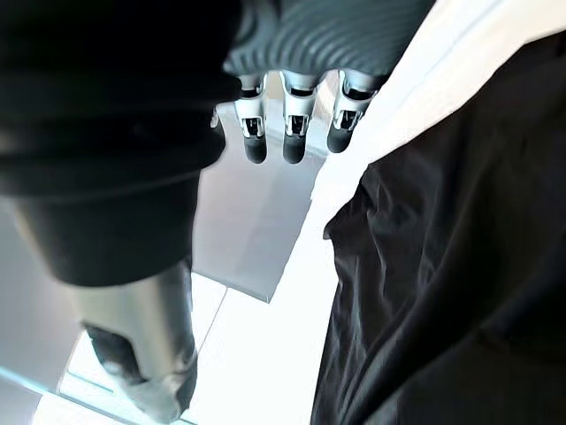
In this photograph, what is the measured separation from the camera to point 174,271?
65 millimetres

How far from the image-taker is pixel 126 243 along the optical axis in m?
0.056

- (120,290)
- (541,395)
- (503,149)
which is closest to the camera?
(120,290)

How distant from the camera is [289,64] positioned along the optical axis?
74 millimetres

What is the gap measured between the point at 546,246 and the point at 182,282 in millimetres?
189

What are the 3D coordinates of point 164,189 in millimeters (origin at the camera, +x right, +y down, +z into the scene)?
(-23, -7, 55)

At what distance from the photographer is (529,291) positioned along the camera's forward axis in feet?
0.478

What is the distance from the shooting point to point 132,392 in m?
0.076

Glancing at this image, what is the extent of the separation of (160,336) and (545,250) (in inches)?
7.65

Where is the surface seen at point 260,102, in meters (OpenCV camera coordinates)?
(-0.009, -0.067, 0.149)

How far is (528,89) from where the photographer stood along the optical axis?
181 millimetres

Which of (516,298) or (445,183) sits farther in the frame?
(445,183)

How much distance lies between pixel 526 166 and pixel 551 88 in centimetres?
5.4

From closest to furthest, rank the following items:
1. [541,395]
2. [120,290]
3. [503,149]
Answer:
[120,290]
[541,395]
[503,149]

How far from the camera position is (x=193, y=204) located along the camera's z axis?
63mm

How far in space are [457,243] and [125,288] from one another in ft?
0.673

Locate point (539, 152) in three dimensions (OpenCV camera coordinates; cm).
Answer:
(16.2, -4.3, 16.2)

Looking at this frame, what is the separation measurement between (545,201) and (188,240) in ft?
0.650

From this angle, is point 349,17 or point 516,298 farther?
point 516,298

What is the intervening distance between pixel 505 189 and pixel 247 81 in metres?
0.177

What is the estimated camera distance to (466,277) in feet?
0.585

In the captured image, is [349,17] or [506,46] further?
[506,46]

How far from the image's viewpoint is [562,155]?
5.94 inches
